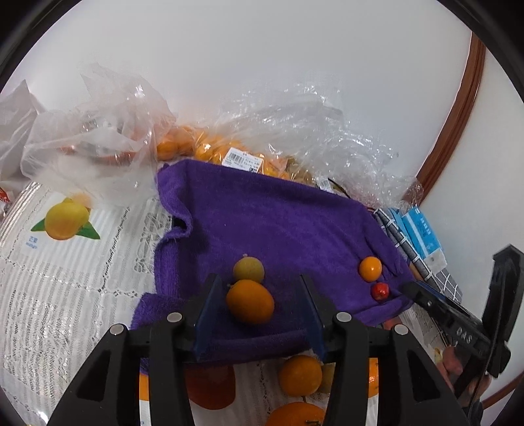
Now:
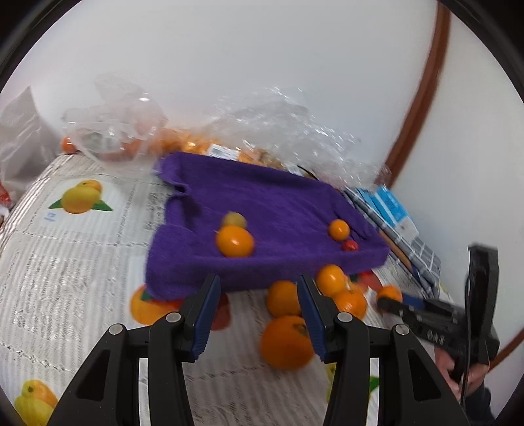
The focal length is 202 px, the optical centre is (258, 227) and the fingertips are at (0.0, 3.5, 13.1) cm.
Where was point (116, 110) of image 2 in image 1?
[107, 108]
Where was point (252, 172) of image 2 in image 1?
[276, 187]
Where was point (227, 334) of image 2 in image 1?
[230, 414]
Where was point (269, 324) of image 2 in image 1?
[279, 405]
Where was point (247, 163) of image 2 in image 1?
[270, 176]
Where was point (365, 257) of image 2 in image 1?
[396, 307]
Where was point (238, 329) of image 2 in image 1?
[243, 409]
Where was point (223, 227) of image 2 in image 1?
[234, 282]
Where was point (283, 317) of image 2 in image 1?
[296, 401]
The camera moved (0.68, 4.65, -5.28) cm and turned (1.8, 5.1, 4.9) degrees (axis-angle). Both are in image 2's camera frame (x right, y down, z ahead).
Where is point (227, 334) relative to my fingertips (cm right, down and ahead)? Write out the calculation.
Same point in image 1: (230, 414)
Lens distortion: too large to triangulate
Depth by eye ≈ 13.8 cm
Right of the camera ≈ -2.4 cm
Down from the camera ≈ 8.2 cm
From the fingertips = (right, down, depth) − fingertips = (-2.4, 8.2, 13.8) − (0.0, 3.5, 13.1) = (-2.4, 4.7, 0.7) cm
Between the fingers? no
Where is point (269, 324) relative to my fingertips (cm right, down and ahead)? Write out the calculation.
Same point in image 1: (279, 405)
Lens distortion: too large to triangulate
Depth by eye ≈ 13.2 cm
Right of the camera ≈ 0.8 cm
Down from the camera ≈ 6.9 cm
From the fingertips = (right, down, depth) − fingertips = (0.8, 6.9, 13.2) − (0.0, 3.5, 13.1) = (0.8, 3.4, 0.1) cm
Between the fingers? no
